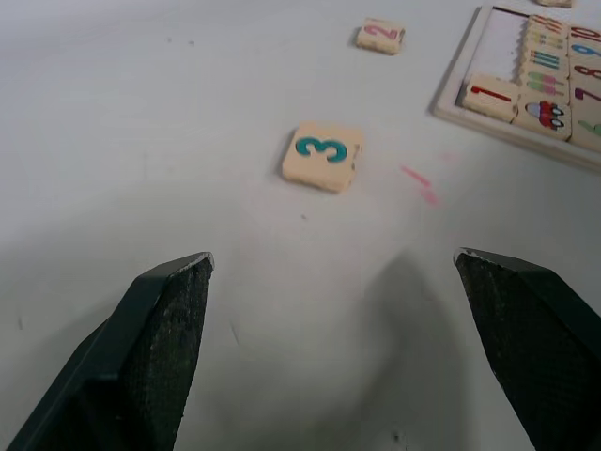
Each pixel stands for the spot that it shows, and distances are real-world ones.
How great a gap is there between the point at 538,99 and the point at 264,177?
6.38 inches

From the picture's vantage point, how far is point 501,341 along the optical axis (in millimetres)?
81

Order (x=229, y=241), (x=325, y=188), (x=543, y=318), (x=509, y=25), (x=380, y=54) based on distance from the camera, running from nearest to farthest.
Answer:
(x=543, y=318) < (x=229, y=241) < (x=325, y=188) < (x=380, y=54) < (x=509, y=25)

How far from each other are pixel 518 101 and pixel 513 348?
0.544ft

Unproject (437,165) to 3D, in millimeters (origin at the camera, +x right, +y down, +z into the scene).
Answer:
(58, -25, 159)

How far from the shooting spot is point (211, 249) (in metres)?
0.12

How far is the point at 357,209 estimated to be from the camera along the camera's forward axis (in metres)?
0.14

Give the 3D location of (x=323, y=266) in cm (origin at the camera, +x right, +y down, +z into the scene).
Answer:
(0.7, 1.3, 11.9)

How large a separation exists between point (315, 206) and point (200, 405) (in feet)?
0.25

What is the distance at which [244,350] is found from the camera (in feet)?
0.32

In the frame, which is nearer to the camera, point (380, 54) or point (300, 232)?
point (300, 232)

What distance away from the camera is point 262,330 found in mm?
103

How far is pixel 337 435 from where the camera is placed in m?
0.09

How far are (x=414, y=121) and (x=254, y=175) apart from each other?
8.7 cm

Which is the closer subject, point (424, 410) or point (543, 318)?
point (543, 318)

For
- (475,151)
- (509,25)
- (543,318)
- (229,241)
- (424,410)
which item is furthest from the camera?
(509,25)

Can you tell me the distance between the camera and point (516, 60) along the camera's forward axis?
0.23m

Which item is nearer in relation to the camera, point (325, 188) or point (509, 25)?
point (325, 188)

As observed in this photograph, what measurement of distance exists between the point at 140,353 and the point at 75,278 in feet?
0.20

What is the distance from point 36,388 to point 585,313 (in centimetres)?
11.9

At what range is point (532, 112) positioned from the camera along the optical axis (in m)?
0.19

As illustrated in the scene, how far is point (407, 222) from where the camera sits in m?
0.14

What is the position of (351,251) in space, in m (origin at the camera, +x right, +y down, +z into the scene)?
(0.017, 0.009, 0.124)
